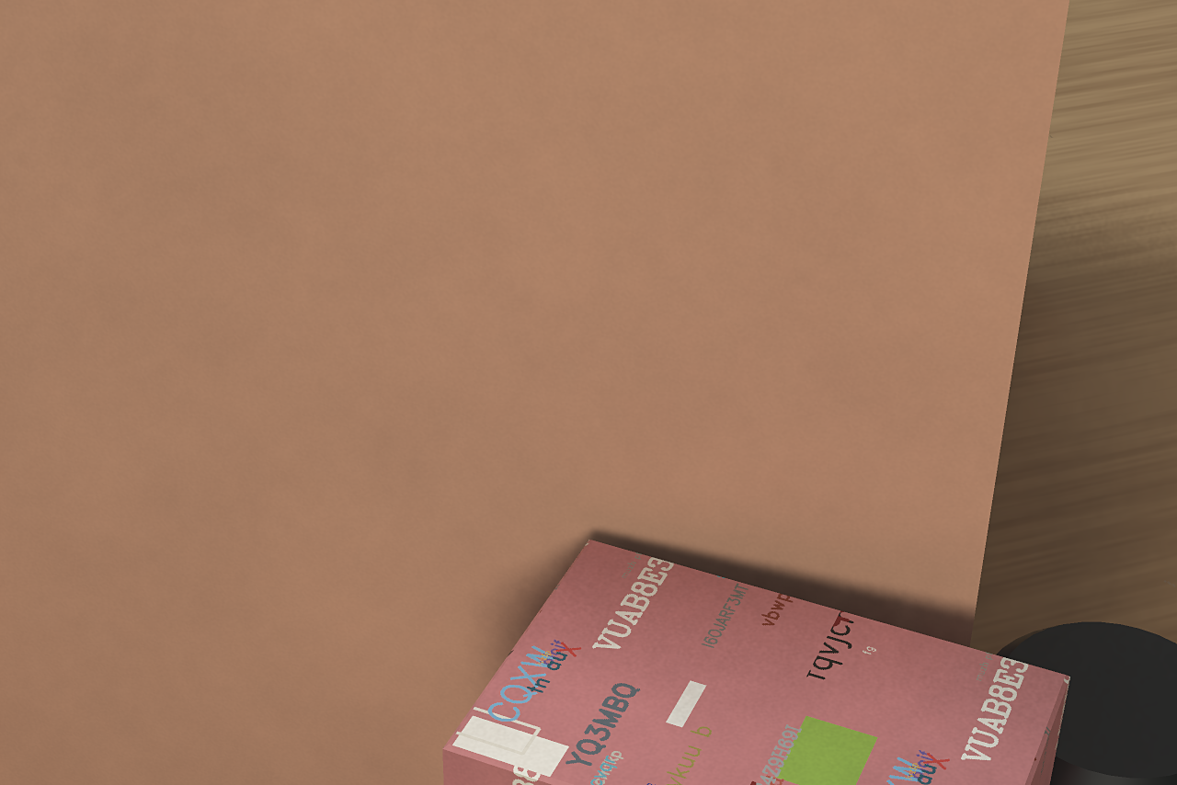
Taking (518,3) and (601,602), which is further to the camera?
(601,602)

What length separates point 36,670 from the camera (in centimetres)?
48.6

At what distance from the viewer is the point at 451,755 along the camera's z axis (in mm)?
368

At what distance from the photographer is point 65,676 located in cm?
48.4

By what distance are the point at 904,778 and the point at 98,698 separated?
20.7cm

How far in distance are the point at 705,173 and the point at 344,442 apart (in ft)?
0.331

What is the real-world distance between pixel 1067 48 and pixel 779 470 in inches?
24.46

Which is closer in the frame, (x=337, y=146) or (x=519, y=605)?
(x=337, y=146)

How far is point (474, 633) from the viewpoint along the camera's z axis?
446 mm

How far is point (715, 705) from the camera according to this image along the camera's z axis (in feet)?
1.237

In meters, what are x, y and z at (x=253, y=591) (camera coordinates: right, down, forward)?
(-0.072, 0.043, 0.455)

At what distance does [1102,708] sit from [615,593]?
0.329 ft

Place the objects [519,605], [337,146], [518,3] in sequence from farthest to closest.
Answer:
[519,605], [337,146], [518,3]

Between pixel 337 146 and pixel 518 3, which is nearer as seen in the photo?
pixel 518 3

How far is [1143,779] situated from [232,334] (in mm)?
195

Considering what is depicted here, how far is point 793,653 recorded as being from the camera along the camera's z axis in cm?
38.9

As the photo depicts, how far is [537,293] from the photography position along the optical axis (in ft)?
1.291

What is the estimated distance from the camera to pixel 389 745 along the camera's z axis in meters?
0.471

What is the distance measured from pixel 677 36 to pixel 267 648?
0.587 feet

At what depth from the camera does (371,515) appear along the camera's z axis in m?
0.434

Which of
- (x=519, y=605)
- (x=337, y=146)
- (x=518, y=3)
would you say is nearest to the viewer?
(x=518, y=3)

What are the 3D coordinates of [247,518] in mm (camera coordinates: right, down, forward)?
(-71, 26, 443)

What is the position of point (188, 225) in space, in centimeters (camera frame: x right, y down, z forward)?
(-7.6, -3.2, 40.4)
